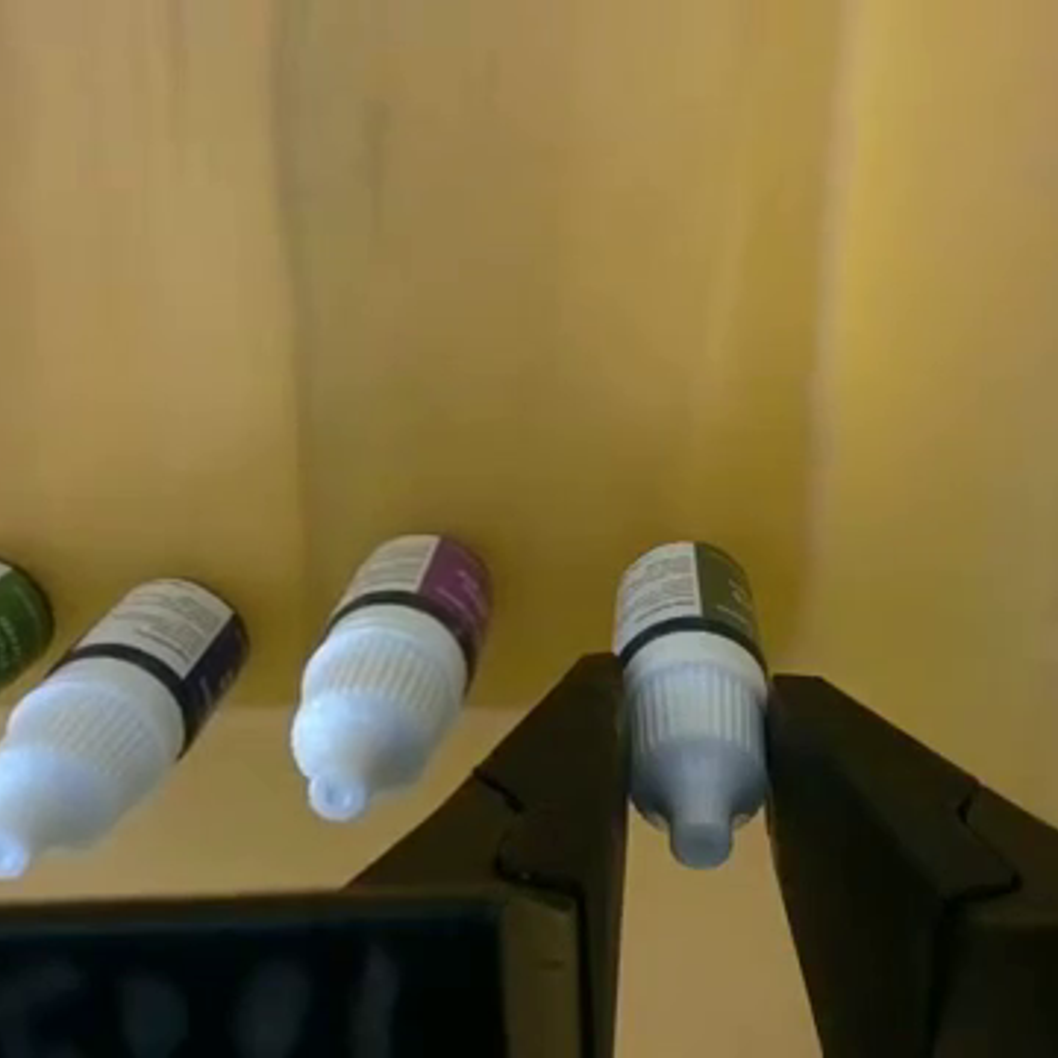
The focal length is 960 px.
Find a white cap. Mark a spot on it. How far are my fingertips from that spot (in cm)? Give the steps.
Where the fingertips would meet: pixel (707, 705), depth ≈ 11.0 cm
White cap: pixel (86, 753), depth ≈ 10.2 cm
Forward = object depth - fingertip depth = 10.2 - 11.0 = -0.8 cm
Right of the fingertips ≈ -6.8 cm
Down from the fingertips ≈ 0.4 cm
Straight-line distance = √(forward² + right² + down²) = √((-0.8)² + (-6.8)² + 0.4²) = 6.9 cm
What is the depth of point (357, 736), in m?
0.10
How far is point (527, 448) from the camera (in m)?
0.13
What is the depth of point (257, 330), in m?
0.13
